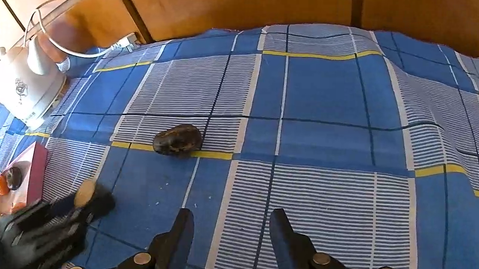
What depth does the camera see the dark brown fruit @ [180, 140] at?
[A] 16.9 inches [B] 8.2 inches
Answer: B
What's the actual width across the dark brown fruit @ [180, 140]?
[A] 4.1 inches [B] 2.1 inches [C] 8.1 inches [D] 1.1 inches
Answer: D
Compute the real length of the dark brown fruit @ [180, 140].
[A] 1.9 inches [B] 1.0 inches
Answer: A
